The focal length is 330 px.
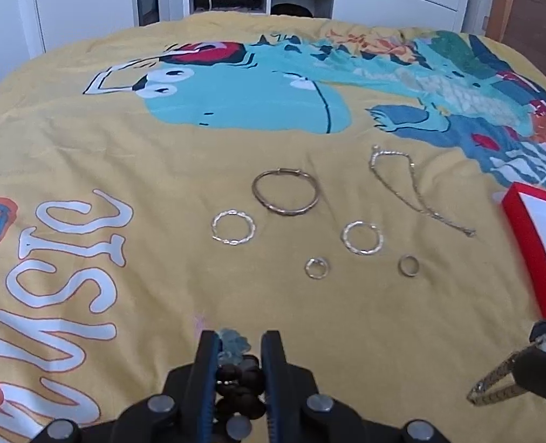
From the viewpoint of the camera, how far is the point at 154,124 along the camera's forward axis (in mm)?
425

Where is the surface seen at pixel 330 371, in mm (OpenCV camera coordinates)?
(42, 104, 213)

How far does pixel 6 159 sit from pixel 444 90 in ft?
2.812

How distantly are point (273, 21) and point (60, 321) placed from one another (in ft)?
3.464

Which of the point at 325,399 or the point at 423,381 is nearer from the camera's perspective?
the point at 325,399

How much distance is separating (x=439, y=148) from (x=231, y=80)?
0.368 m

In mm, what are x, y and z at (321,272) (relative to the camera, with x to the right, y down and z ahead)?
(42, 43, 280)

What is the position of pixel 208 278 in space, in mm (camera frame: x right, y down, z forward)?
(-52, 46, 262)

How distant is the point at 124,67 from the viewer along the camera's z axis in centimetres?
61.7

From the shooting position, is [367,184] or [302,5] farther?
[302,5]

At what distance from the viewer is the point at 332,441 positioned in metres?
0.062

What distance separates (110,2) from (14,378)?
6.104 ft

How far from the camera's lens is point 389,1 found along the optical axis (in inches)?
49.56

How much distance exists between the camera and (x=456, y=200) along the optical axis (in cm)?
37.0

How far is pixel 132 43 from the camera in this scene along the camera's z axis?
78.3cm

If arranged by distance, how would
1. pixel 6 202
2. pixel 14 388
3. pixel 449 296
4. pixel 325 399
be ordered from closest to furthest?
pixel 325 399 < pixel 14 388 < pixel 449 296 < pixel 6 202

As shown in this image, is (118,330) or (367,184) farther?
(367,184)

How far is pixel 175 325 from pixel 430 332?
0.670ft

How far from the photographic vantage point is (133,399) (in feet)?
0.581

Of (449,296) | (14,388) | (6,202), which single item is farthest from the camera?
(6,202)

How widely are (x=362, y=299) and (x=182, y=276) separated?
0.149 metres

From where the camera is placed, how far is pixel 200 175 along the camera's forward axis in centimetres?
35.4

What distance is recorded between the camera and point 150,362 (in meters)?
0.199
